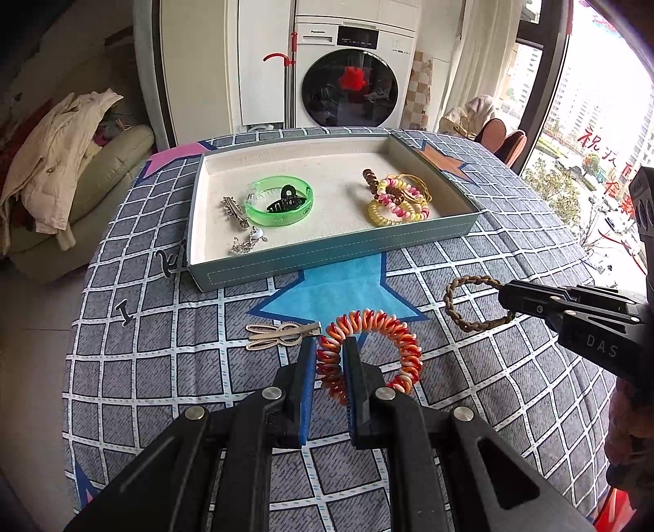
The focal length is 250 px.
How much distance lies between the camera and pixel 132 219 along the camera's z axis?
0.25 meters

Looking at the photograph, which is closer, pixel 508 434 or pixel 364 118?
pixel 508 434

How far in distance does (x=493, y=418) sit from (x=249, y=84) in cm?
141.7

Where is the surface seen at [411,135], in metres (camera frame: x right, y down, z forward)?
(0.169, -0.300, 0.442)

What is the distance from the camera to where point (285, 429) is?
6.4 cm

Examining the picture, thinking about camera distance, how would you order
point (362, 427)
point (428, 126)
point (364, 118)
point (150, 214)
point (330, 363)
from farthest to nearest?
point (428, 126) → point (364, 118) → point (150, 214) → point (330, 363) → point (362, 427)

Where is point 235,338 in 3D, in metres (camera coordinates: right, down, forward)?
(-0.070, 0.043, 0.173)

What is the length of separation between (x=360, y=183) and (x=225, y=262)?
0.663 feet

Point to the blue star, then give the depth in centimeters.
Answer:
(348, 287), 20.8 centimeters

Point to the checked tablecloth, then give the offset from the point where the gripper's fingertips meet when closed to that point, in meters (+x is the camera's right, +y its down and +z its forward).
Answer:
[135, 356], offset (-0.159, 0.028, 0.024)

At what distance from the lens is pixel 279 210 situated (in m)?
0.25

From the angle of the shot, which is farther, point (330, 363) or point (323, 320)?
point (323, 320)

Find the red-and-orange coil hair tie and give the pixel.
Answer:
(393, 332)

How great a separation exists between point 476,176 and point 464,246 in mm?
225

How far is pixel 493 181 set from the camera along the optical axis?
0.37 m

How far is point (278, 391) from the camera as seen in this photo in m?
0.08

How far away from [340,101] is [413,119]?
1.525 ft

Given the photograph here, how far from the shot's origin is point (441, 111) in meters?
1.23

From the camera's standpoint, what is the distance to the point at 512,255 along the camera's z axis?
0.833 feet

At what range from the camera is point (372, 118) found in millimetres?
1135

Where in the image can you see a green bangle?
(282, 213)
